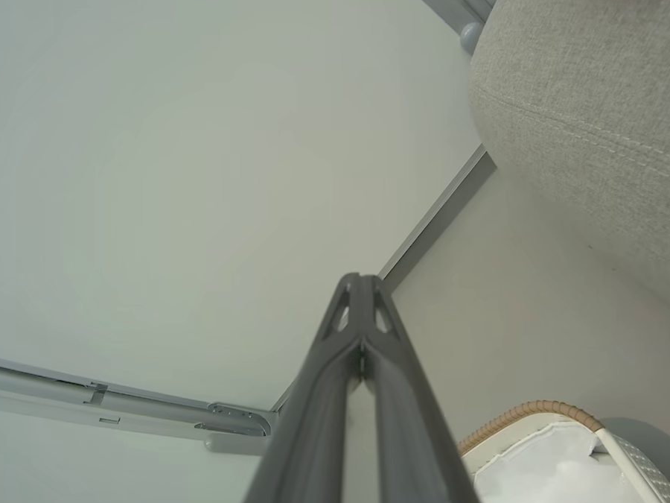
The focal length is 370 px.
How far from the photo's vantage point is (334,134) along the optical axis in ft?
1.856

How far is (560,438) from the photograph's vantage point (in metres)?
0.322

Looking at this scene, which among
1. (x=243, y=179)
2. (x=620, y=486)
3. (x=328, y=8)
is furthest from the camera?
(x=243, y=179)

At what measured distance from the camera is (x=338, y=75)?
20.70 inches

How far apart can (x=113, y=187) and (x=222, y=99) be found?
0.206 metres

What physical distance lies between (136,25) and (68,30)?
0.257ft

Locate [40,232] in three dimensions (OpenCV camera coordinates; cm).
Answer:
(-43.8, -2.9, 54.7)

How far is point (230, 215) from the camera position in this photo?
1.965ft

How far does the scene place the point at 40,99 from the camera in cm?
46.3

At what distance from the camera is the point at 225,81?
19.62 inches

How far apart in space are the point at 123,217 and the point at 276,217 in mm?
231

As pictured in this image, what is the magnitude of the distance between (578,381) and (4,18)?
31.36 inches

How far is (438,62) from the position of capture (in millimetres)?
545

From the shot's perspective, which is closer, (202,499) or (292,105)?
(292,105)

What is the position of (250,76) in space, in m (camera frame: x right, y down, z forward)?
(-0.115, -0.239, 0.502)

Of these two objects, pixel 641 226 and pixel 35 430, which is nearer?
pixel 641 226

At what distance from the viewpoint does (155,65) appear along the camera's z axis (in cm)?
47.2

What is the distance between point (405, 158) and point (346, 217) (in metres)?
0.143

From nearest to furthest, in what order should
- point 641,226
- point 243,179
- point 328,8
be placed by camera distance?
point 641,226
point 328,8
point 243,179

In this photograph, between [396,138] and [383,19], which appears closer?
[383,19]

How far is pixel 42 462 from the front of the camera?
0.581 m

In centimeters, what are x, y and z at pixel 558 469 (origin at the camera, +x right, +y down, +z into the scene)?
(21.4, 20.8, 33.3)

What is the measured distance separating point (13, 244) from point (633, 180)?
73.7 cm
